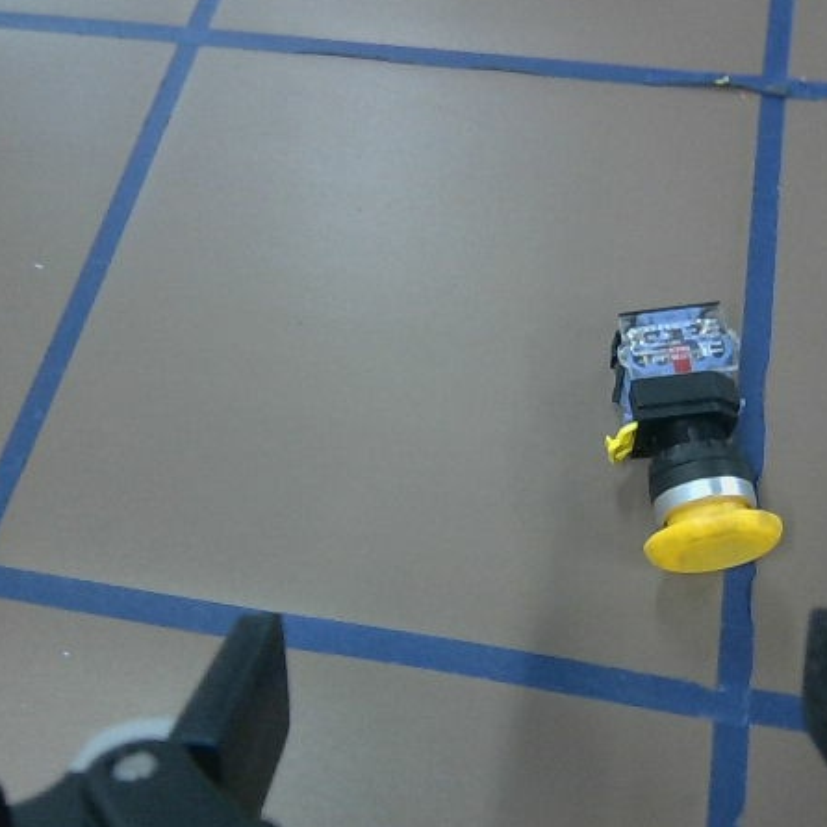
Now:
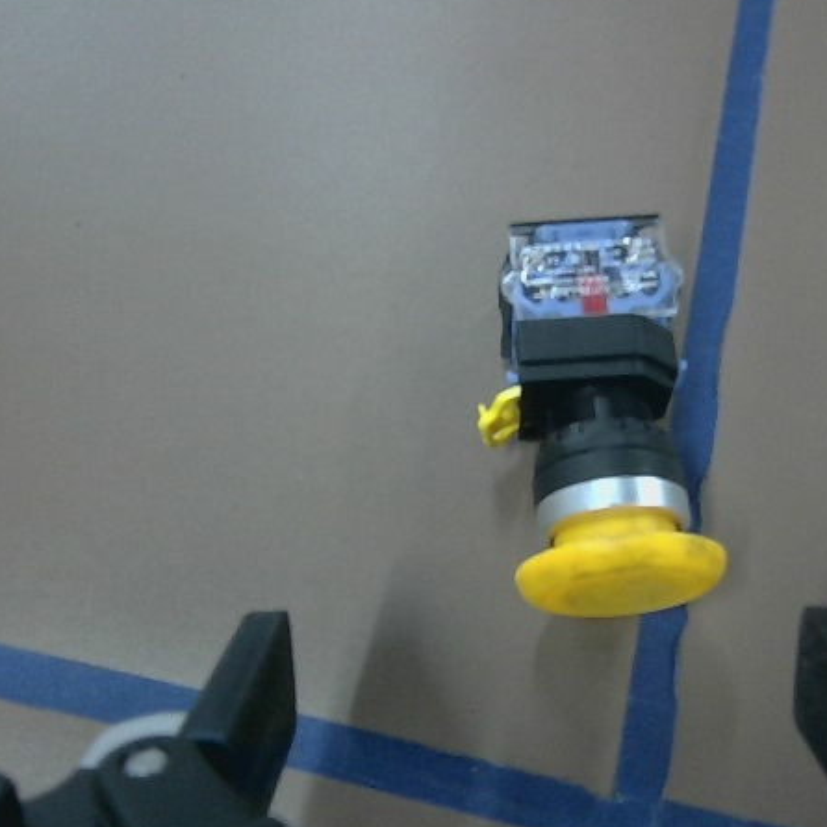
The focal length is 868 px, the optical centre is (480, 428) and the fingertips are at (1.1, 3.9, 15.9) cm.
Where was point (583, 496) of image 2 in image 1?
[686, 491]
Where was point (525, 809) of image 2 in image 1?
[659, 699]
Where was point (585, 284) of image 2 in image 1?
[674, 352]
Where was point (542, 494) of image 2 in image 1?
[657, 492]
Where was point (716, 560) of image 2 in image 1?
[777, 527]
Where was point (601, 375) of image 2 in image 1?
[691, 413]
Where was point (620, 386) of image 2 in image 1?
[704, 419]
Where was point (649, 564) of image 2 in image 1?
[736, 530]
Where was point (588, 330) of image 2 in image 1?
[680, 384]
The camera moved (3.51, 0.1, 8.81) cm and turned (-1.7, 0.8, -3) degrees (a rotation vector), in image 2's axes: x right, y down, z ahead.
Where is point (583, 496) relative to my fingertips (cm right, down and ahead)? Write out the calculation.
Match in image 1: (686, 491)
Lens distortion: small
With the camera's turn undone = (686, 491) rotated by (1.7, -0.8, 3) degrees = (670, 475)
Shift in x = 670 - 583 = 87 px
Pixels from centre = 670 - 480 = 190 px
Depth = (focal length * move right - pixels from centre * move ahead) / shift = (868 * 3.51 - 190 * 8.81) / 87 = (3046.68 - 1673.9) / 87 = 1372.78 / 87 = 15.8 cm
Right of the camera = (x - centre x) * depth / focal length = (583 - 480) * 15.8 / 868 = 1.9 cm
Down from the camera = (y - centre y) * depth / focal length = (496 - 428) * 15.8 / 868 = 1.2 cm
Offset = (right, down, depth) - fingertips = (1.9, 1.2, 15.8) - (1.1, 3.9, 15.9) = (0.8, -2.7, -0.1) cm
Between the fingers? no
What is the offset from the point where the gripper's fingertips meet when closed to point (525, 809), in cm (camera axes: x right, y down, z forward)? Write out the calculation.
Match in image 1: (659, 699)
Lens distortion: small
With the camera's turn undone = (659, 699) rotated by (1.7, -0.8, 3) degrees = (631, 679)
Shift in y = 679 - 809 = -130 px
Pixels from centre = 679 - 428 = 251 px
Depth = (focal length * move down - pixels from centre * move ahead) / shift = (868 * 0.1 - 251 * 8.81) / (-130) = (86.8 - 2211.31) / (-130) = -2124.51 / (-130) = 16.3 cm
Right of the camera = (x - centre x) * depth / focal length = (525 - 480) * 16.3 / 868 = 0.8 cm
Down from the camera = (y - centre y) * depth / focal length = (809 - 428) * 16.3 / 868 = 7.2 cm
Offset = (right, down, depth) - fingertips = (0.8, 7.2, 16.3) - (1.1, 3.9, 15.9) = (-0.3, 3.3, 0.4) cm
Between the fingers? no
